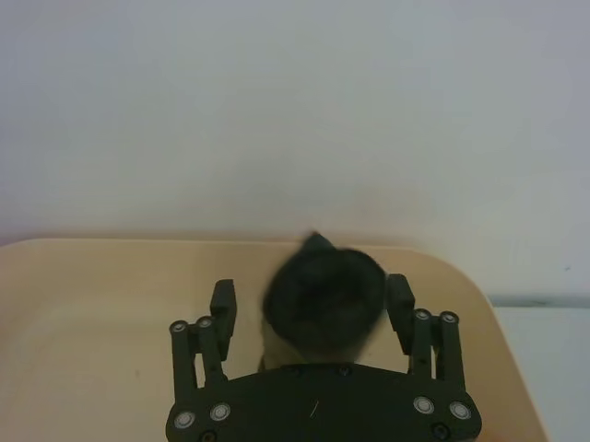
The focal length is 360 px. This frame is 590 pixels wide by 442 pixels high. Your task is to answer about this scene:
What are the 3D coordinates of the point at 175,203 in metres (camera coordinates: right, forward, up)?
(-0.083, 0.247, 0.012)

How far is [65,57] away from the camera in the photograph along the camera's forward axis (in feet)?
0.563

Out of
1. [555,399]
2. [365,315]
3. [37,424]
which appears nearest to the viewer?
[365,315]

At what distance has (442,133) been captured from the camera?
0.213m

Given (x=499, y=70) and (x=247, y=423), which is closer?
(x=247, y=423)

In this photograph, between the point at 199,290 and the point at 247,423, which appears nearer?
the point at 247,423

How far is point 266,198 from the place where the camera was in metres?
0.244

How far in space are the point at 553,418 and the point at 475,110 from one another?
0.793 feet

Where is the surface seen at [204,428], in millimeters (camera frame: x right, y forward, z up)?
(-25, 97, -56)

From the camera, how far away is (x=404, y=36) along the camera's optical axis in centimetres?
17.1

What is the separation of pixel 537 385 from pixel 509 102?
0.749 ft

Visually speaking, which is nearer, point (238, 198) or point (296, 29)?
point (296, 29)

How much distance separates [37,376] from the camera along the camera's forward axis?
0.263m

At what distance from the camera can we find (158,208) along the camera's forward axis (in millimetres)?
251

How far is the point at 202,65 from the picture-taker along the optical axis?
178 mm

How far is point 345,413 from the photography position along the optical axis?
101 mm

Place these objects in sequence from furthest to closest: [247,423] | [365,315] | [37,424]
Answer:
[37,424] → [365,315] → [247,423]

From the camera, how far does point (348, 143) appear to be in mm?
215

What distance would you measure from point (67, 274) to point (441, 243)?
0.288 meters

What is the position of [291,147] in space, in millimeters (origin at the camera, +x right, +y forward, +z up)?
(-3, 215, 43)

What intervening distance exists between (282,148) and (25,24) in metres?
0.133

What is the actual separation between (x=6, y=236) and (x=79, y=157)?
124 millimetres

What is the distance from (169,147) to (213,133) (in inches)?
1.14
